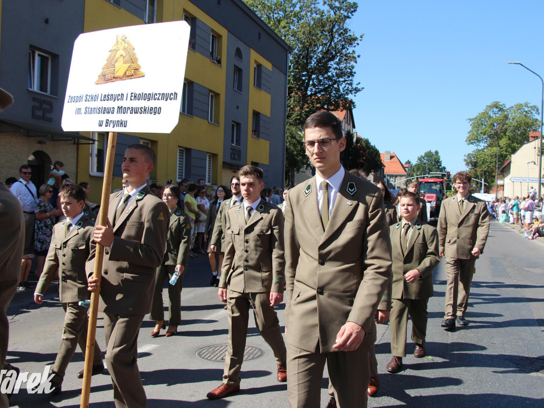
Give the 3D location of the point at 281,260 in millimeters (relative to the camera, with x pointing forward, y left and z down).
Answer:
(4486, -89, 531)

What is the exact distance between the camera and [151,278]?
3499mm

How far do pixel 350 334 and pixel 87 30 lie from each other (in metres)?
14.1

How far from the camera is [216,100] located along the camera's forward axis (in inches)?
924

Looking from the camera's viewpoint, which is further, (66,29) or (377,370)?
(66,29)

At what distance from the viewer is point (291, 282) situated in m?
3.08

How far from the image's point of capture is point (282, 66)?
1218 inches

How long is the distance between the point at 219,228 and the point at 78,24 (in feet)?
31.4

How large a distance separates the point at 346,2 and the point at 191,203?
29.4 meters

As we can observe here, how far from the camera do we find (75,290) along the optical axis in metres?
4.43

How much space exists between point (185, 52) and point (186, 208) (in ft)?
33.5

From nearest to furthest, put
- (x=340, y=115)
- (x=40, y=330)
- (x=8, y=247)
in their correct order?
(x=8, y=247)
(x=40, y=330)
(x=340, y=115)

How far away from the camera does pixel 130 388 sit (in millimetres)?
3238

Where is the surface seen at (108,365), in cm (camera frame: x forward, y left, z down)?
(324, 111, 110)

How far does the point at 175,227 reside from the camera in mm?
6567

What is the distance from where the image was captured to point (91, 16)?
14.3 metres

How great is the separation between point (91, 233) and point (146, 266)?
4.36 ft

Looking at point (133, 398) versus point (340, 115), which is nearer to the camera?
point (133, 398)

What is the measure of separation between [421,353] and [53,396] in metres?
3.86

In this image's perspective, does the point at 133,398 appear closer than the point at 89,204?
Yes

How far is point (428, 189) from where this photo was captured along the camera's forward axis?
39.5m

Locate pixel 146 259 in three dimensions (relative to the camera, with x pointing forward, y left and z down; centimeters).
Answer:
(333, 88, 39)

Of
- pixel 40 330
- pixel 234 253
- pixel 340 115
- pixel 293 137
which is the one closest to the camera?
pixel 234 253
